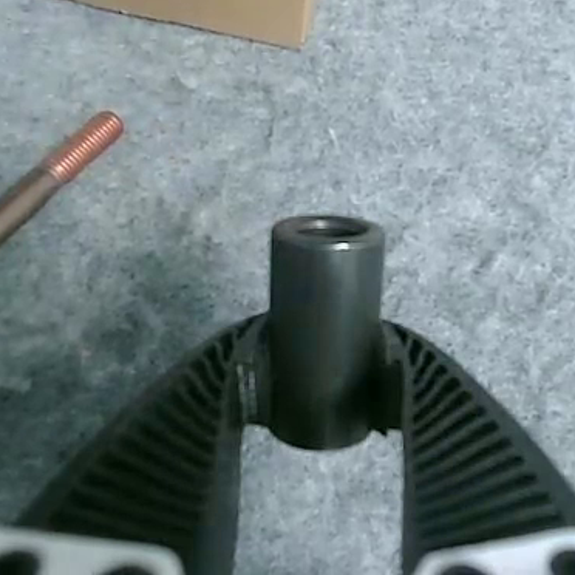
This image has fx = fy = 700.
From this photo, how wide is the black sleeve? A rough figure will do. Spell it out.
Eighteen millimetres.

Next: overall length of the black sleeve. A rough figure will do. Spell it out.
Thirty-nine millimetres.

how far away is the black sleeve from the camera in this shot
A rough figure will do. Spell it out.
One hundred ten millimetres.

